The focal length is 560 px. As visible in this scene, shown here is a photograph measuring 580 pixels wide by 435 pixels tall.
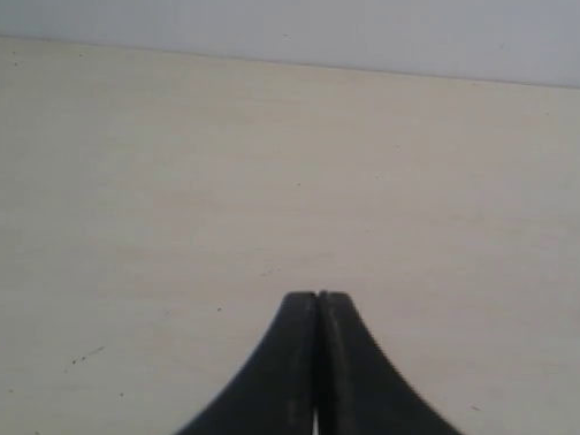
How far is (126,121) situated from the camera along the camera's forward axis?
1.733ft

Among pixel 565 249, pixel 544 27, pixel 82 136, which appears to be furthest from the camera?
pixel 544 27

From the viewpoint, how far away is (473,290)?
382 millimetres

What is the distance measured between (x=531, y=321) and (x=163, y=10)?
1.607 feet

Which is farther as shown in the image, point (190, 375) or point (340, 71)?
point (340, 71)

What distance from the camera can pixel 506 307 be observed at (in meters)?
0.371

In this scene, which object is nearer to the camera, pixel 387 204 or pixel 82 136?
pixel 387 204

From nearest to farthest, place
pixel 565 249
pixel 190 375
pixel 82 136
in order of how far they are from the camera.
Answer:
1. pixel 190 375
2. pixel 565 249
3. pixel 82 136

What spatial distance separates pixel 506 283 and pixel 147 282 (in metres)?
0.240

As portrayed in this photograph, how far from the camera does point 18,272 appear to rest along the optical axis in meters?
0.372

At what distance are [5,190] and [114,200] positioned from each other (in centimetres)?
8.1

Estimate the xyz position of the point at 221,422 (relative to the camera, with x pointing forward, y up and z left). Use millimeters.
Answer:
(73, -25, 8)

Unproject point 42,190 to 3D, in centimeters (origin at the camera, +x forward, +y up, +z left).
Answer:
(43.9, 2.1, 18.6)

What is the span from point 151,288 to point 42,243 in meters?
0.088

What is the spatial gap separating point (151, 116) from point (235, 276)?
0.230m

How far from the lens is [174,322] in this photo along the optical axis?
13.65 inches

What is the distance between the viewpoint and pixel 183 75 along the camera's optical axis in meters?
0.613

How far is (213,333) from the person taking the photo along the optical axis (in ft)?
1.123

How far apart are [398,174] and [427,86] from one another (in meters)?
0.193

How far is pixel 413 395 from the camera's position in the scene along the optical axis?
81mm

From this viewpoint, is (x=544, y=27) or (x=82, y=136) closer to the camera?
(x=82, y=136)

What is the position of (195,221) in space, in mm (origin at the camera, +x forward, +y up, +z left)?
(421, -3, 70)

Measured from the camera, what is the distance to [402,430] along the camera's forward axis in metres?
0.071
